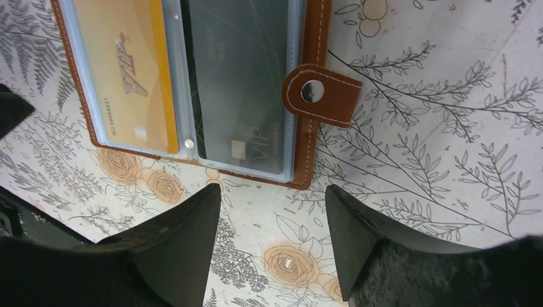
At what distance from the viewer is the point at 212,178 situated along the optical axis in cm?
18.3

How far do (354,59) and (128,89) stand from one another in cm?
12.6

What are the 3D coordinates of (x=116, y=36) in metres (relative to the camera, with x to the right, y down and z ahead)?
(-0.084, -0.064, 0.146)

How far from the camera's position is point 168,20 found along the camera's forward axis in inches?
5.29

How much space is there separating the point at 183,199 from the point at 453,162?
16.8cm

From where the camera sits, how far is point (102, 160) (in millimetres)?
209

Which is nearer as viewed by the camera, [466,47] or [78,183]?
[466,47]

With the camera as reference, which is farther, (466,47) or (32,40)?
(32,40)

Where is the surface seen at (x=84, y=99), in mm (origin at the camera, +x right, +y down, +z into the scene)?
(-122, -37, 177)

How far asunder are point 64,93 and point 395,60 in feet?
0.70

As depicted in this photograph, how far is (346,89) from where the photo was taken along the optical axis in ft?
0.36

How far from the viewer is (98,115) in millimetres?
175

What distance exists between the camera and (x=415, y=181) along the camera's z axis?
5.57 inches

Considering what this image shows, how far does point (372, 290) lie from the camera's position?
7.5 centimetres

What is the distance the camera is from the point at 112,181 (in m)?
0.22

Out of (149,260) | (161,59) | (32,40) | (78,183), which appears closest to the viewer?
(149,260)

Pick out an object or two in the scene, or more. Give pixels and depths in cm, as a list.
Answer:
- tab clasp [320, 94]: 10.8 cm
- grey card [239, 83]: 13.5 cm
- gold card [127, 70]: 15.4 cm

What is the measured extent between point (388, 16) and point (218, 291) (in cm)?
23.1
